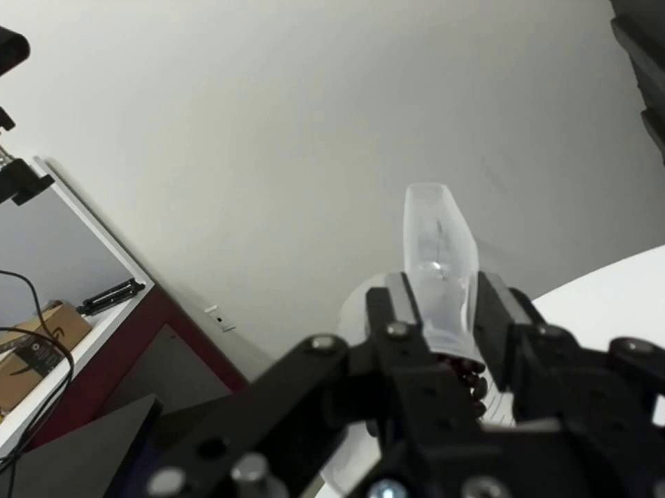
Prompt: Is the separation between the point at (53, 424) and the camera under 280 centimetres?
Response: yes

Prompt: Is the separation between the point at (179, 418) and the camera under 120 centimetres?
Response: no

Prompt: Is the separation between the point at (280, 225) and the camera under 300 centimetres?
Response: yes

Prompt: Is the separation between the point at (118, 241) and the camera under 70 centimetres?
Response: no

